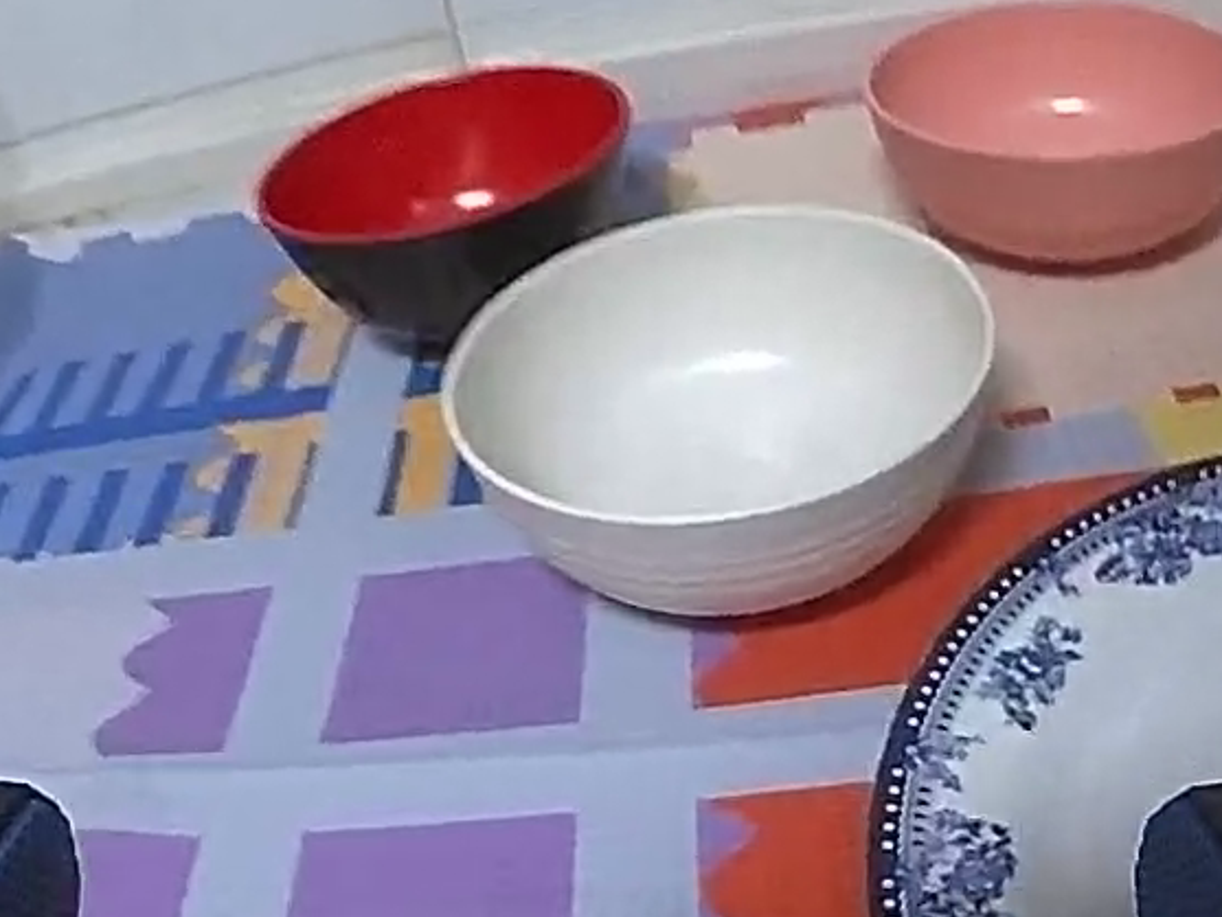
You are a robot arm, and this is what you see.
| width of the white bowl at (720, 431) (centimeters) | 12.0 |
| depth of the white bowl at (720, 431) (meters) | 0.341 |
